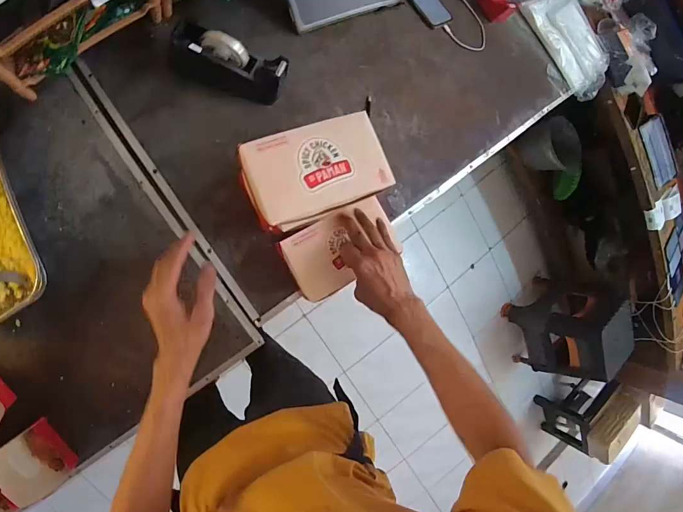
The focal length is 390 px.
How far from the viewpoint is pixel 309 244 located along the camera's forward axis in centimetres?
60.9

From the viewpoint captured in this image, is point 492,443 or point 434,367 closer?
point 492,443

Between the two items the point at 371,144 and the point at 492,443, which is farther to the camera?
the point at 371,144

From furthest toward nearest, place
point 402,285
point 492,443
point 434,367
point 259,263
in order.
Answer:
1. point 259,263
2. point 402,285
3. point 434,367
4. point 492,443

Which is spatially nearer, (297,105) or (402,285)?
(402,285)

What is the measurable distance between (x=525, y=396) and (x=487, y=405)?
1940mm

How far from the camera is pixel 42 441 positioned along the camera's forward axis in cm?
47.4

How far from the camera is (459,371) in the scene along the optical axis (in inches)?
19.28

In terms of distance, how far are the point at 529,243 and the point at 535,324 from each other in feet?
1.294

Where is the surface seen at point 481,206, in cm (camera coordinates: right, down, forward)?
(67.8, -24.6, 181.0)

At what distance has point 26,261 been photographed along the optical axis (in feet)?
1.538

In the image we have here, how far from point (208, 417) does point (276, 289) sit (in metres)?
0.567

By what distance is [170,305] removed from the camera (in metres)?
0.397

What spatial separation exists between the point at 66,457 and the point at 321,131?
70.0cm

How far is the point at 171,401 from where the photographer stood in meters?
0.384

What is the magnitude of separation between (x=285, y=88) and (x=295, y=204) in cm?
29.3

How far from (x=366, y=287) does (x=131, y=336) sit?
38.9cm

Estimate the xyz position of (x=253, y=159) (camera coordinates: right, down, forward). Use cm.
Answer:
(-10.5, -11.9, 46.3)

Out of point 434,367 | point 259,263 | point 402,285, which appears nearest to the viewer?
point 434,367

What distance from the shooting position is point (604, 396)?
5.536 ft

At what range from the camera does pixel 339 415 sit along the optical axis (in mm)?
560

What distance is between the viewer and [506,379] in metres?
2.005

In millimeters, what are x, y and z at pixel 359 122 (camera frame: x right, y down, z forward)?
(28, -180, 508)
